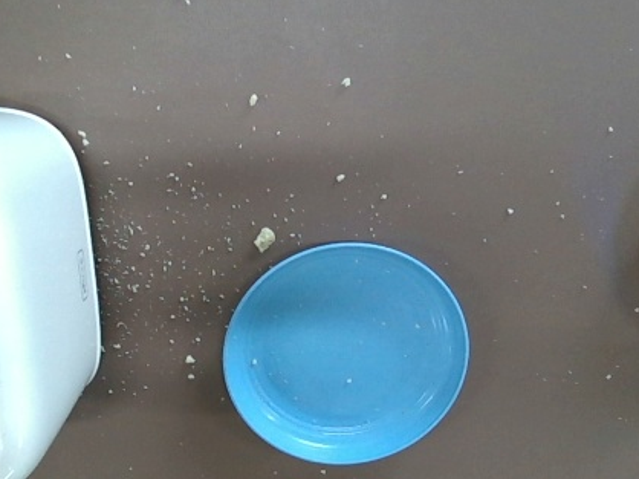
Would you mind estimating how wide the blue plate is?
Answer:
20 centimetres
